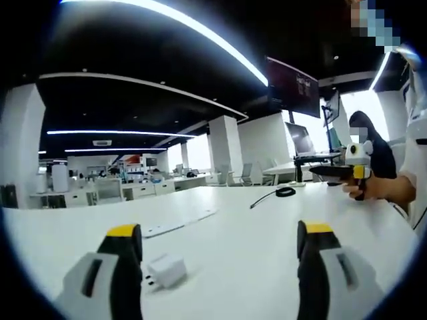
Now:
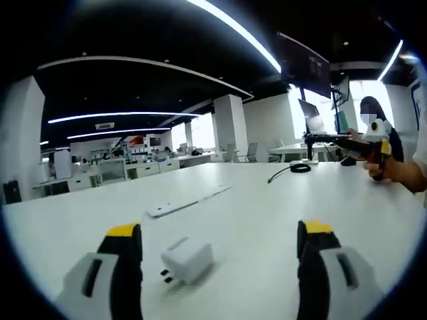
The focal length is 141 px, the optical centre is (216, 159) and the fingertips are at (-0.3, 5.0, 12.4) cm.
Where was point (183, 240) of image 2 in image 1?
[163, 256]
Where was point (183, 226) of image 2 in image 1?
[168, 245]
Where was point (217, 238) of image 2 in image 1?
[194, 256]
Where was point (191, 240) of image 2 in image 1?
[170, 256]
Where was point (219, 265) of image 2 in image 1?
[192, 275]
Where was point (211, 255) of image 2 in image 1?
[185, 268]
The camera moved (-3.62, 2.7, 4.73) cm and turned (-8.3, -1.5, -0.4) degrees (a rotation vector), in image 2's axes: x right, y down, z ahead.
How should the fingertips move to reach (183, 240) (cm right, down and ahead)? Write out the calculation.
Same point in image 1: (163, 256)
Lens distortion: too large to triangulate
Estimated depth ≈ 13.4 cm
Right of the camera ≈ -3.7 cm
Down from the camera ≈ 9.0 cm
From the fingertips = (right, down, depth) − fingertips = (-3.7, 9.0, 13.4) − (-0.3, 5.0, 12.4) = (-3.4, 4.0, 1.0) cm
Between the fingers? no
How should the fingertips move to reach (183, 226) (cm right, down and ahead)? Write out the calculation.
Same point in image 1: (168, 245)
Lens distortion: too large to triangulate
Estimated depth ≈ 23.4 cm
Right of the camera ≈ -6.2 cm
Down from the camera ≈ 12.3 cm
From the fingertips = (right, down, depth) − fingertips = (-6.2, 12.3, 23.4) − (-0.3, 5.0, 12.4) = (-5.9, 7.3, 11.0) cm
Between the fingers? no
